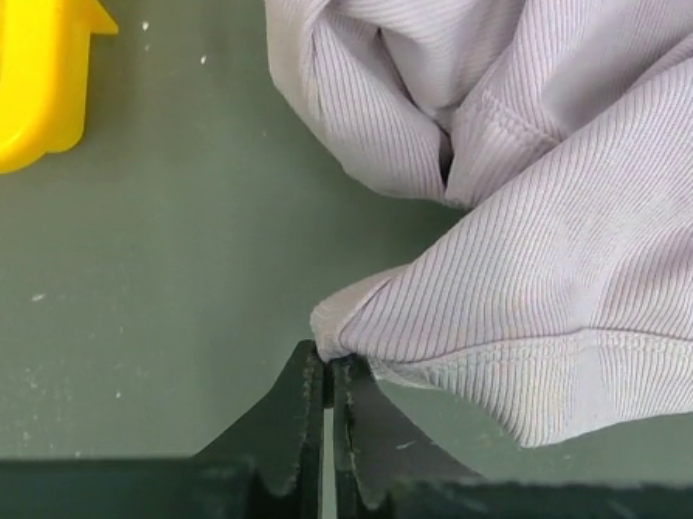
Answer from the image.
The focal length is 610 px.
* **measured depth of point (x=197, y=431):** 0.193 m
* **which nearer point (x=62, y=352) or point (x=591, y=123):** point (x=591, y=123)
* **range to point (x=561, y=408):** 0.133 m
